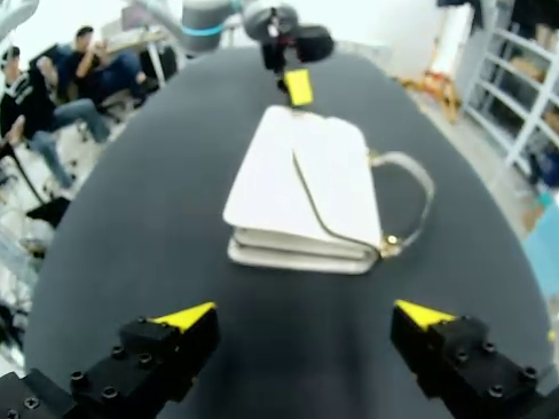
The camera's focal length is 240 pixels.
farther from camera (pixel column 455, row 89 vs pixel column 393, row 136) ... pixel column 455, row 89
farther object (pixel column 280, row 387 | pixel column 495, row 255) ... pixel column 495, row 255
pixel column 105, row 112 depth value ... 2115mm
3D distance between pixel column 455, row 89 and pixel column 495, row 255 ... 3550mm
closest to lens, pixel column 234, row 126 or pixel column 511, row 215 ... pixel column 234, row 126
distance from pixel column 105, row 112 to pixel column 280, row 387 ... 3075mm
